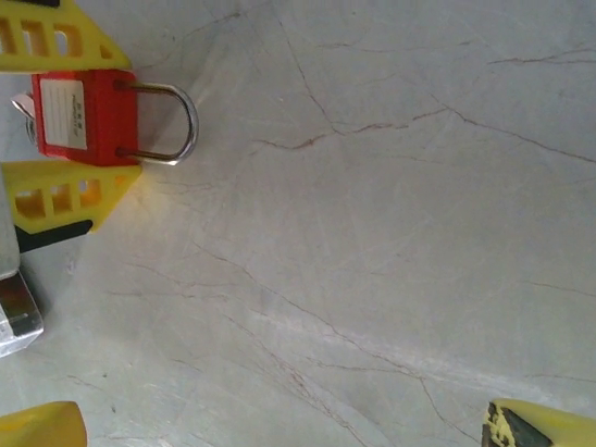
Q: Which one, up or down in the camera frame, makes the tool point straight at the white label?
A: Up.
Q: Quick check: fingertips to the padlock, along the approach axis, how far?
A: 0.112m.
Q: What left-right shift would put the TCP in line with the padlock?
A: 0.078m to the left.
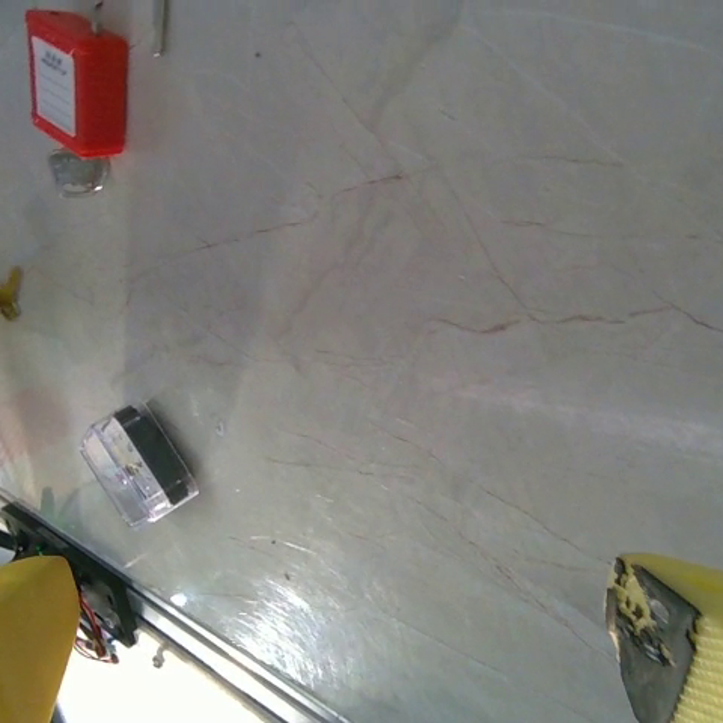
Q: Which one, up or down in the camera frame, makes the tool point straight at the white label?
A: Up.
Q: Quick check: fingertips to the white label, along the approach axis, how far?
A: 0.188m.
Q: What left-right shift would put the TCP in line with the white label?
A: 0.110m to the left.
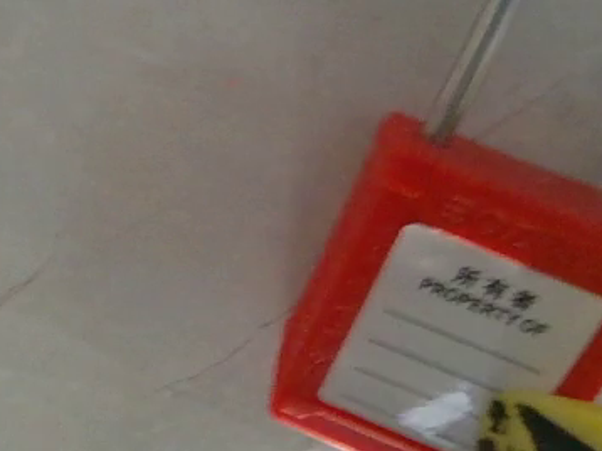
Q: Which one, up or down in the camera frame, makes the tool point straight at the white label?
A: Up.
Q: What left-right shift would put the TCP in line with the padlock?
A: 0.033m to the right.
